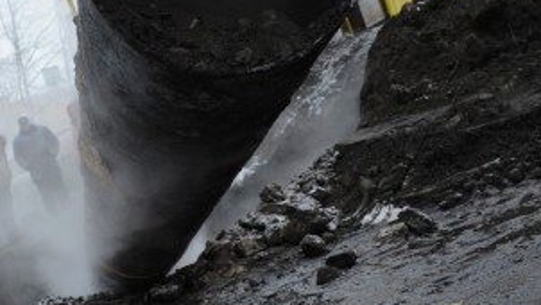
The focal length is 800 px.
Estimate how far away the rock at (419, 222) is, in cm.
433.4
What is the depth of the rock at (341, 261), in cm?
407.8
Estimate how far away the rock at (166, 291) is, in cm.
484.8
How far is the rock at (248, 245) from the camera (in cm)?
517.2
